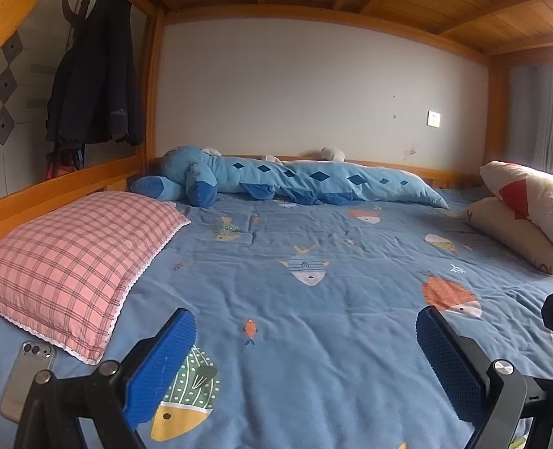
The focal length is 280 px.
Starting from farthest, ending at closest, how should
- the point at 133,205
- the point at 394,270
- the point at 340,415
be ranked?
the point at 133,205 → the point at 394,270 → the point at 340,415

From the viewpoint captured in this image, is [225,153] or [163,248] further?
[225,153]

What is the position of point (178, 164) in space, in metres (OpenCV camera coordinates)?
(-0.429, -0.260, 1.127)

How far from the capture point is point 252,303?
50.0 centimetres

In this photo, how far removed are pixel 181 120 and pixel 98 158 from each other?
47.9 cm

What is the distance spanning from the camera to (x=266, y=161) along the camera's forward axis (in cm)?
126.8

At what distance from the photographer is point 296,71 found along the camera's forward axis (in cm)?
124.7

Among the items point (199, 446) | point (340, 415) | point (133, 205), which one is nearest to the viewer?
point (199, 446)

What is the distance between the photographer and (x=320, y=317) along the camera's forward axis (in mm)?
463

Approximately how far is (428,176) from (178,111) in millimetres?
1425

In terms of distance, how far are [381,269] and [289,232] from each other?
1.147ft

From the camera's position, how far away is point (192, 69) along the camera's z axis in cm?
121.9

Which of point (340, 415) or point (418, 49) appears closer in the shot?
point (340, 415)

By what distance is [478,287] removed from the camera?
1.747ft

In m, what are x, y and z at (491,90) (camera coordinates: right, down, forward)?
(1.350, -0.901, 1.212)

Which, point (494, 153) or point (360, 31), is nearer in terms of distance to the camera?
point (360, 31)

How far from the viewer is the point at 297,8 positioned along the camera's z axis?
42.48 inches

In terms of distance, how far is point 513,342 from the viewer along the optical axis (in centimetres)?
33.2

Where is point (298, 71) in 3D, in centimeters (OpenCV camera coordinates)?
(9.3, -78.3, 124.8)

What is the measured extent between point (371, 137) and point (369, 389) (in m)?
1.321

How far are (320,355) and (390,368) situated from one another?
0.350 feet

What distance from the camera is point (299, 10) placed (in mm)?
1085

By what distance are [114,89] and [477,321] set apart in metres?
1.357
